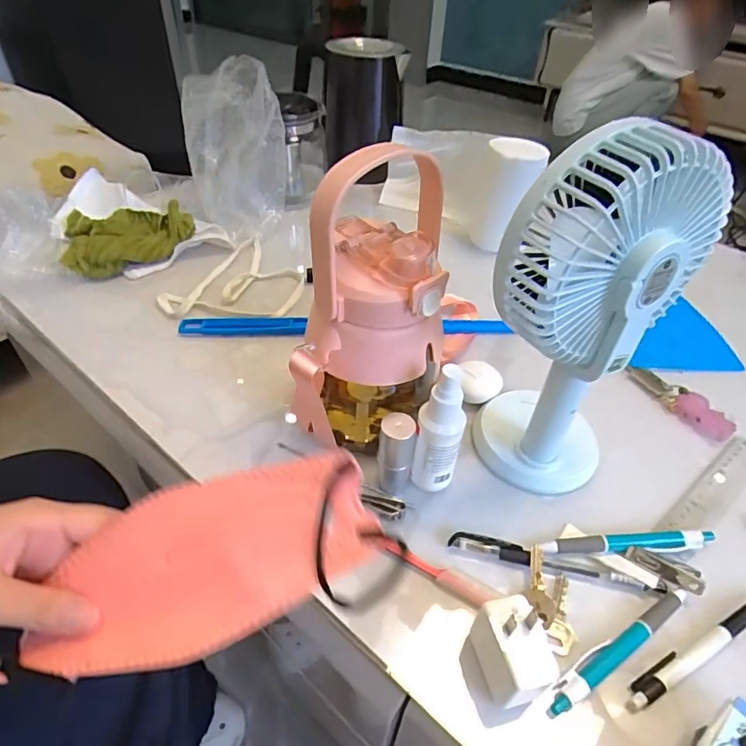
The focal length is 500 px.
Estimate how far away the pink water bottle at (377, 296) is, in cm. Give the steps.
Edges: (395, 144), (353, 447)
Actual size across the view ≈ 21.6 cm
Size in pixels = √((395 - 353)² + (447 - 144)²) = 306 px
Distance from the camera = focal length × actual size / size in pixels = 500 × 21.6 / 306 = 35.3 cm
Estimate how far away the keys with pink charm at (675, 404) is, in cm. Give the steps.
Edges: (629, 367), (727, 439)
Actual size across the view ≈ 11.4 cm
Size in pixels = √((727 - 629)² + (439 - 367)²) = 122 px
Distance from the camera = focal length × actual size / size in pixels = 500 × 11.4 / 122 = 46.7 cm
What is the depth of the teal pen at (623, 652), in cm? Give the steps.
Edges: (547, 714), (681, 591)
Actual size across the view ≈ 11.3 cm
Size in pixels = √((681 - 547)² + (714 - 591)²) = 182 px
Distance from the camera = focal length × actual size / size in pixels = 500 × 11.3 / 182 = 31.0 cm
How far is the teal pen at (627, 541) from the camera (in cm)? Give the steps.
Edges: (539, 546), (713, 540)
Actual size across the view ≈ 12.6 cm
Size in pixels = √((713 - 539)² + (546 - 540)²) = 174 px
Distance from the camera = focal length × actual size / size in pixels = 500 × 12.6 / 174 = 36.2 cm
